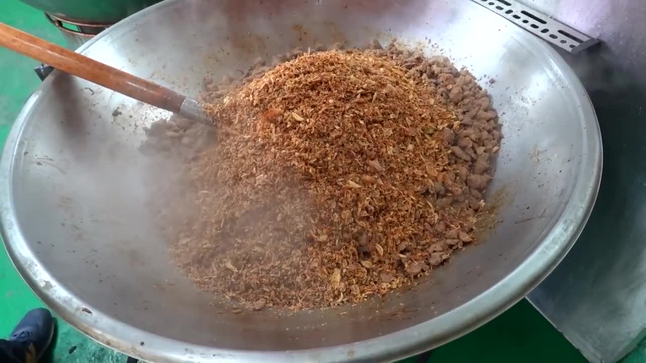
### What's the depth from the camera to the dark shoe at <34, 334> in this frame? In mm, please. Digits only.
1245

